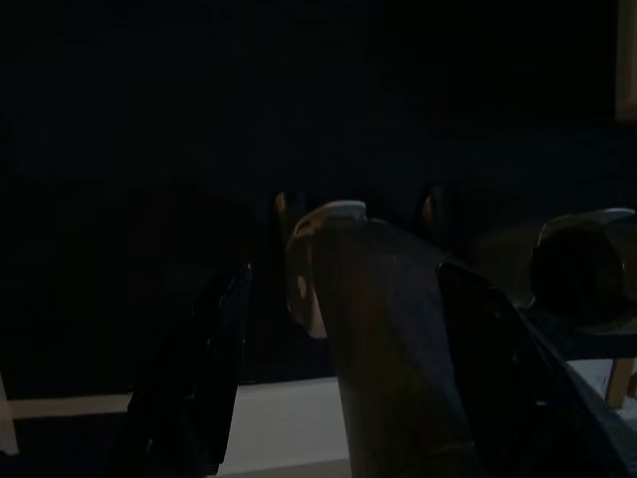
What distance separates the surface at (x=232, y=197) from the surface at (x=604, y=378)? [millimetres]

796

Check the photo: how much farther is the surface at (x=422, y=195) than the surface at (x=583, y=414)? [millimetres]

608

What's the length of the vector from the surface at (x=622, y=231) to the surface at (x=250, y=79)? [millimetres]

494

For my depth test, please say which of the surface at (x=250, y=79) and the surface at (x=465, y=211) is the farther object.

surface at (x=465, y=211)

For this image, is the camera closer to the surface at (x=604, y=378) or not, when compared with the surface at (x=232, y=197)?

no

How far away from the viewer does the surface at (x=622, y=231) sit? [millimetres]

293

